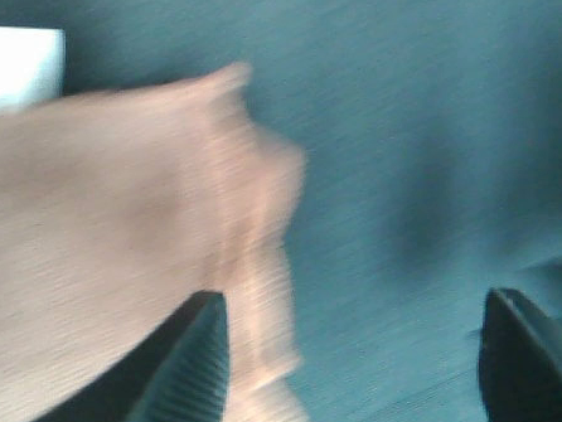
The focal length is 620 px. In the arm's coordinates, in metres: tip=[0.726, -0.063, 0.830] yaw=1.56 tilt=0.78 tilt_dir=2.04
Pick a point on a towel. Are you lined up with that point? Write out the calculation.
Towel: at (92, 250)
Going straight down, the gripper lands at: (141, 263)
Offset right in the image: about -0.014 m
Offset up in the image: about 0.006 m
Image right, in the arm's axes = (cos(yaw), sin(yaw)) = (cos(1.56), sin(1.56)) = (0.011, 1.000)
Image up, in the arm's axes = (-sin(yaw), cos(yaw)) = (-1.000, 0.011)
Move = offset right * image right + offset up * image up = -0.014 * (0.011, 1.000) + 0.006 * (-1.000, 0.011) = (-0.006, -0.014) m
New position = tip + move = (0.726, -0.063) + (-0.006, -0.014) = (0.720, -0.077) m
Length of the move = sqrt((-0.006)^2 + (-0.014)^2) = 0.015 m
Lined up (within 0.02 m)? 0.015 < 0.02, so yes
